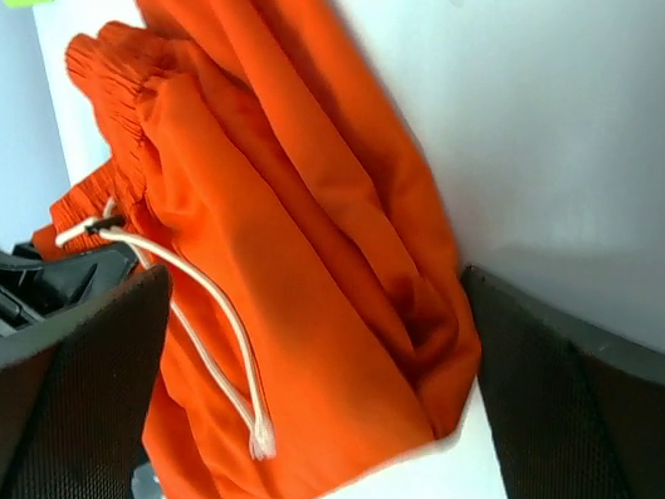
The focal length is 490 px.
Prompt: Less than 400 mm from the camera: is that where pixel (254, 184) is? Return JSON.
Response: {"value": true}

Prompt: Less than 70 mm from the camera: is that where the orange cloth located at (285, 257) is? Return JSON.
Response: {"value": false}

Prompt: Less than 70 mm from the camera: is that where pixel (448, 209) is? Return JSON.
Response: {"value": false}

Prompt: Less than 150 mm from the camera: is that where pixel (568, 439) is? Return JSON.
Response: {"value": true}

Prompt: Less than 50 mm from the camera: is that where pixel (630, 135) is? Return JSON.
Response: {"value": false}

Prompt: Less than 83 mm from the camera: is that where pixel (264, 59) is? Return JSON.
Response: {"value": false}

